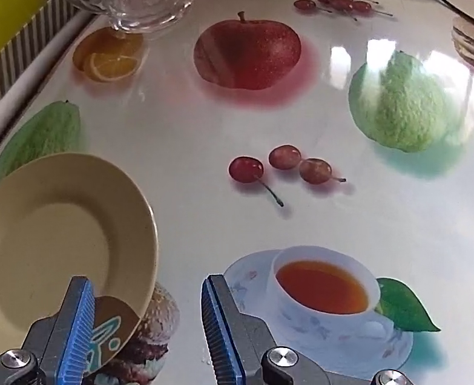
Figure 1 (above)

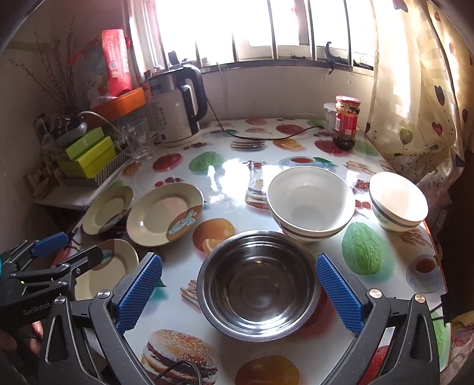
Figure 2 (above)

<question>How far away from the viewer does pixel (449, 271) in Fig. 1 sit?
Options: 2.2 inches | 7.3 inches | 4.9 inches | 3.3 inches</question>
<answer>7.3 inches</answer>
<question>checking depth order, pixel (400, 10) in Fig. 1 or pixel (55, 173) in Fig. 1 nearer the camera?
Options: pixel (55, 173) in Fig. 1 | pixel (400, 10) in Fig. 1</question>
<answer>pixel (55, 173) in Fig. 1</answer>
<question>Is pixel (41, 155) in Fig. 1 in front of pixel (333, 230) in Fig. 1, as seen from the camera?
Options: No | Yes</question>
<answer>No</answer>
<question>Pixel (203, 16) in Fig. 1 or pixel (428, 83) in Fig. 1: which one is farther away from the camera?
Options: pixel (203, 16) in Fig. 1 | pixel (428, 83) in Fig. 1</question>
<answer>pixel (203, 16) in Fig. 1</answer>
